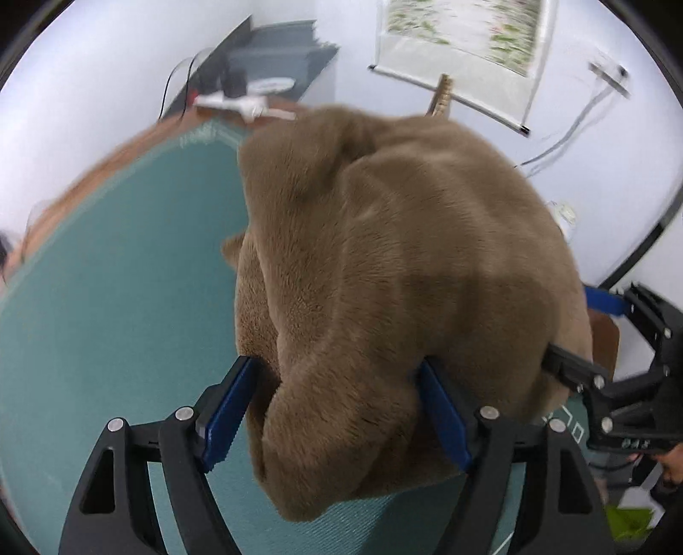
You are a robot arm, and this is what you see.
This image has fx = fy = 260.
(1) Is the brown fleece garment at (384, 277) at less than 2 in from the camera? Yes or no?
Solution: no
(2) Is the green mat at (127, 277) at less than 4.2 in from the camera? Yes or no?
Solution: no
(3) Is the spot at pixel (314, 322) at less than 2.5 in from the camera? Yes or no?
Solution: no
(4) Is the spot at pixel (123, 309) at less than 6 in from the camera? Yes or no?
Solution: no
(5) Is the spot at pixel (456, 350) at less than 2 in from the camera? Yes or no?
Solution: no
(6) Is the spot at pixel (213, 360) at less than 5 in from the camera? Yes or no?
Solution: no
